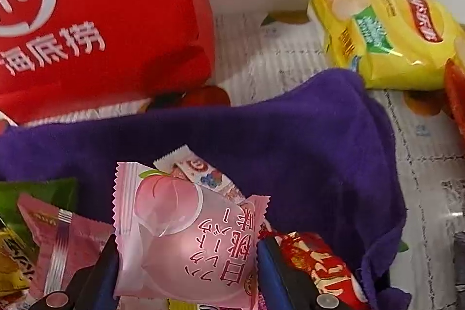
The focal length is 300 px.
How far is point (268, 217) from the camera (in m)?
0.20
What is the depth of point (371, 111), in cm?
17.9
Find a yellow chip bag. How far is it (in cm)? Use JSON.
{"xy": [399, 41], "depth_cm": 18.7}
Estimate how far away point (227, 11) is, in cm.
29.6
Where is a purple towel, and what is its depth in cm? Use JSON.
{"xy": [318, 147], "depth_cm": 19.5}
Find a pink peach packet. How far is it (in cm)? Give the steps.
Position in the image: (185, 242)
Opposite edges: (114, 227), (256, 248)
Size in pixels = √((256 − 114)² + (248 − 227)²) = 144 px
Physical size ≈ 5.4 cm
Distance = focal length × physical size ÷ size in pixels = 300 × 5.4 ÷ 144 = 11.2 cm
